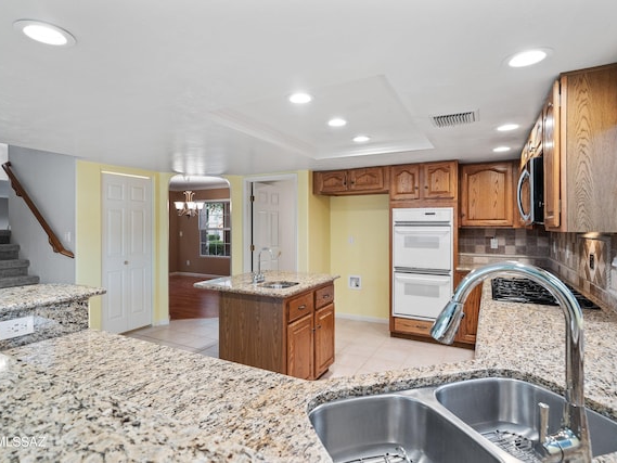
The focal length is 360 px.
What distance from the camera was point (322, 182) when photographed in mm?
4796

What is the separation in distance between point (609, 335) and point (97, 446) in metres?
2.04

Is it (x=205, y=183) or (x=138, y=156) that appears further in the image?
(x=205, y=183)

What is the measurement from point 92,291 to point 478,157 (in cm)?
382

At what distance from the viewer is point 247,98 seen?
2100 mm

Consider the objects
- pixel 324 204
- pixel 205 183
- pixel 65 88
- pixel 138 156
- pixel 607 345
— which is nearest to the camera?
pixel 607 345

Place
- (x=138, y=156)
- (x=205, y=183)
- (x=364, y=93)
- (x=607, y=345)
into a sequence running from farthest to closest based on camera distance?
(x=205, y=183) → (x=138, y=156) → (x=364, y=93) → (x=607, y=345)

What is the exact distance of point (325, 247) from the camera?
17.4 feet

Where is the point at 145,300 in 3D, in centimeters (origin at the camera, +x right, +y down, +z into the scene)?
(-217, 92, 475)

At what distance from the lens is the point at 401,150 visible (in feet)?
11.9

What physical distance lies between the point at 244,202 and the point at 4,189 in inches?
181

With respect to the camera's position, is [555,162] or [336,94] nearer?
[555,162]

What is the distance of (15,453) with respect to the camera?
51 cm

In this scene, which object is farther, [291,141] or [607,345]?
[291,141]

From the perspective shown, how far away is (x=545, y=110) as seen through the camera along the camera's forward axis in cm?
211

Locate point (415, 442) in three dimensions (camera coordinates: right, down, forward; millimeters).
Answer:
(310, 613, 1057)

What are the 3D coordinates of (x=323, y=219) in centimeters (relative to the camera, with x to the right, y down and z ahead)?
(22, -17, 522)

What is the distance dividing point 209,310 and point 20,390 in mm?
5269

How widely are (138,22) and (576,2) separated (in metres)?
1.53

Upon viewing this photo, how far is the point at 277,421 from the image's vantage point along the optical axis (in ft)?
2.85

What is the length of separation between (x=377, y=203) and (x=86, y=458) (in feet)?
15.8

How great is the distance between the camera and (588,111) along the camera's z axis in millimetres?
1706

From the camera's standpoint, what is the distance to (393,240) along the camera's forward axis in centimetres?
442
